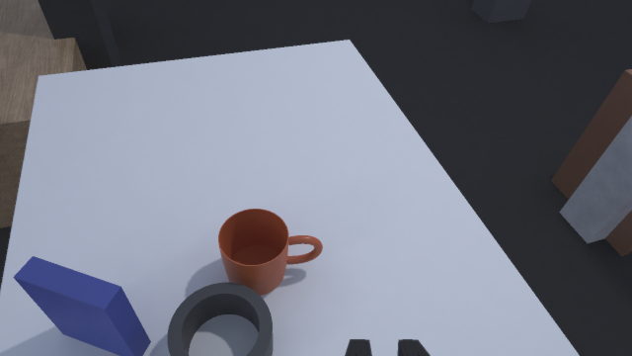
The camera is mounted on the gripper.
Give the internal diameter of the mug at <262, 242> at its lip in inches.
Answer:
3 in
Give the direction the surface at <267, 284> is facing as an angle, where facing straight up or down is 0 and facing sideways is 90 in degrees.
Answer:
86°
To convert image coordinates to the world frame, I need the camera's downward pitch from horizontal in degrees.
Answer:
47°
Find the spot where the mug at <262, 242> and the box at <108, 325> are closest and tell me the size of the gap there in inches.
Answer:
4 in
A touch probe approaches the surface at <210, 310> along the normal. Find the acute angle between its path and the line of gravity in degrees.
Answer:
90°
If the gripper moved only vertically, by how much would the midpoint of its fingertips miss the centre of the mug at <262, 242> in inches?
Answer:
9 in
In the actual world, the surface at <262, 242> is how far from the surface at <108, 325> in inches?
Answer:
8 in
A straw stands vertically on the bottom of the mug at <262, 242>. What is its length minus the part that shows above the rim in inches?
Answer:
3 in
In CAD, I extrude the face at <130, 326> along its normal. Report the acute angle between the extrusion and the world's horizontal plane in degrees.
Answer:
0°
